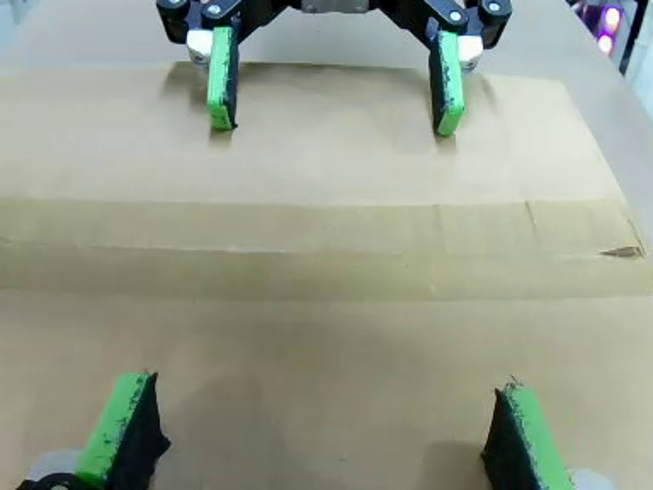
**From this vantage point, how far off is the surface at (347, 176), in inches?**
9.0

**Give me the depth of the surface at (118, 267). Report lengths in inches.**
7.5

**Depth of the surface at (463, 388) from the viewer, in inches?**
6.4

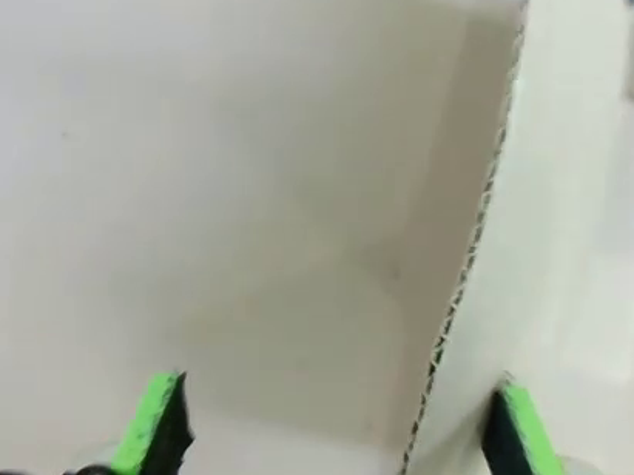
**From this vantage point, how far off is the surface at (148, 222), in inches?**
11.4

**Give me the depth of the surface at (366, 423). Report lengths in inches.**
12.2

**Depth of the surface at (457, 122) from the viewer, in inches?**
11.8

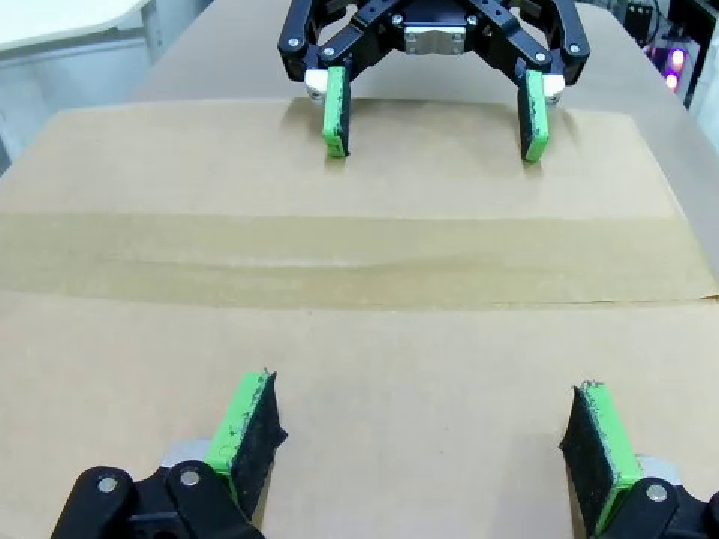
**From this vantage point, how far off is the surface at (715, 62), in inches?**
21.7

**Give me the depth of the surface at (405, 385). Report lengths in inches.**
6.2

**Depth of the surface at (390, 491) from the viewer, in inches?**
5.2

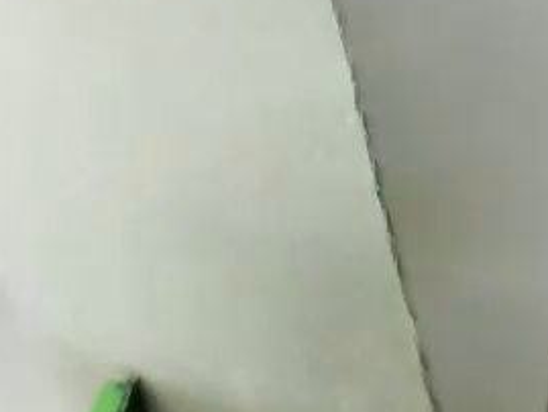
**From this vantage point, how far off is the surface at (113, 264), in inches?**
5.6

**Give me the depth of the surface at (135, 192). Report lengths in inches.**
5.2

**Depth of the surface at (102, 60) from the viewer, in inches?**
5.0

